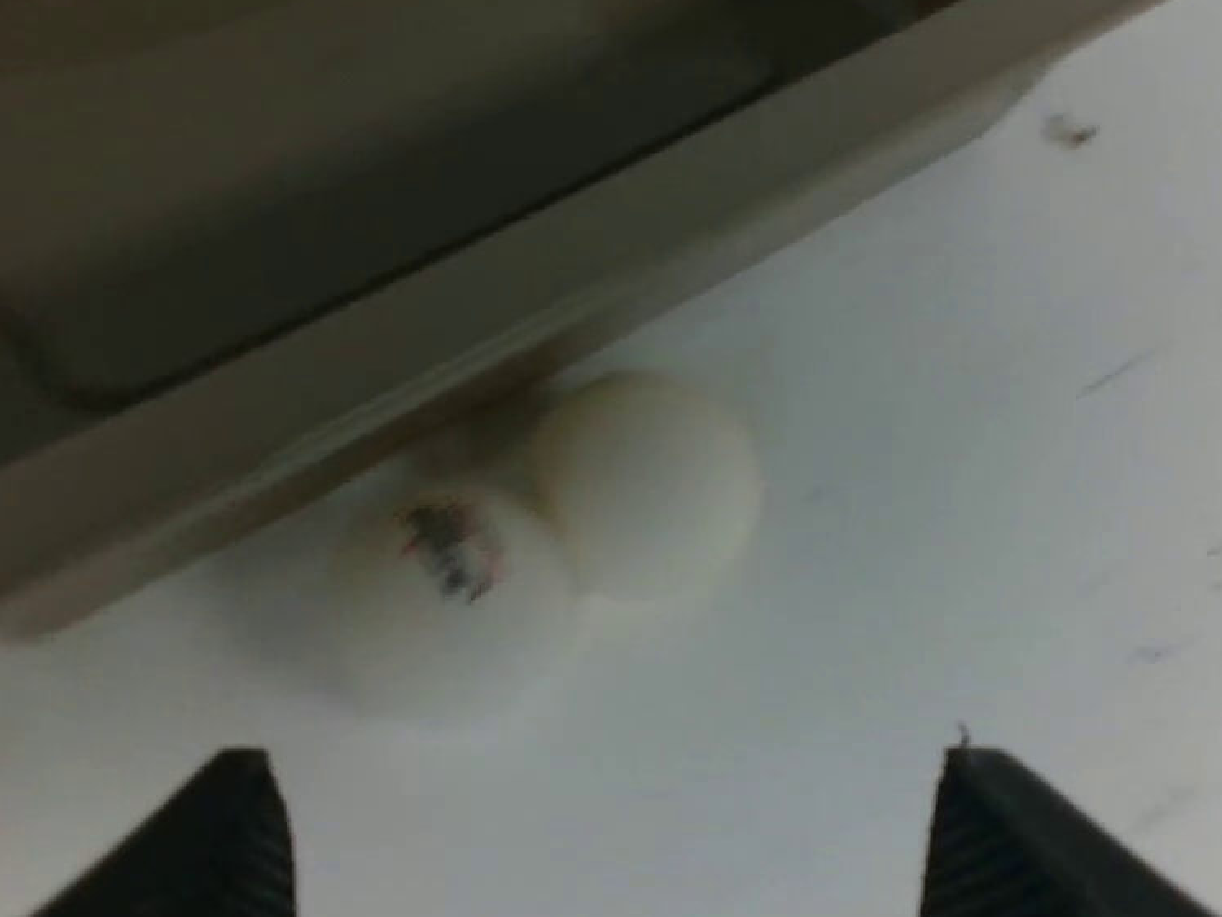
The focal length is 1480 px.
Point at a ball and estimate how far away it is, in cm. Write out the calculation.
Pixel: (646, 460)
Edge pixels: (603, 380), (701, 586)
Size in the image = √((701 − 603)² + (586 − 380)²) = 228 px
Real size ≈ 3.8 cm
Depth = focal length × real size ÷ size in the image = 1480 × 3.8 ÷ 228 = 24.7 cm
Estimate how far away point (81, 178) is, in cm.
29.3
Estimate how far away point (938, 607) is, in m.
0.27
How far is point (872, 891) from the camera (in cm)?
24.5
